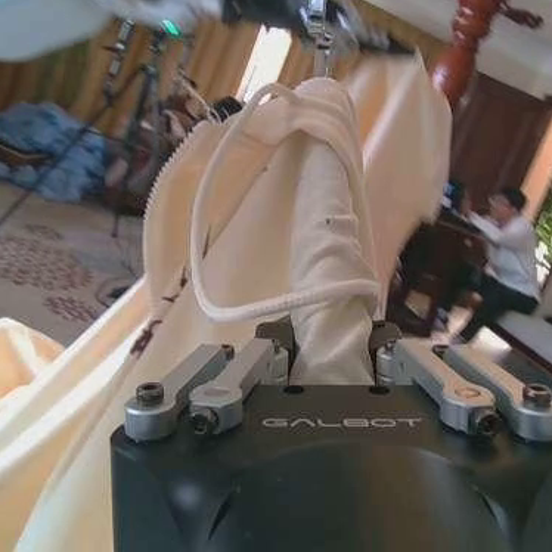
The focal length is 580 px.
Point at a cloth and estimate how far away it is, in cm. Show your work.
Position in the image: (512, 242)
Edges: (488, 261), (536, 245)
Span in pixels = sqrt((536 - 488)^2 + (261 - 245)^2) = 51 px
Real span: about 33.4 cm
Distance from the camera = focal length * real span / span in pixels = 580 * 33.4 / 51 = 379.8 cm
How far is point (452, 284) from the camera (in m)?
4.108
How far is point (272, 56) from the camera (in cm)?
539.3
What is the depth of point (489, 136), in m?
5.167
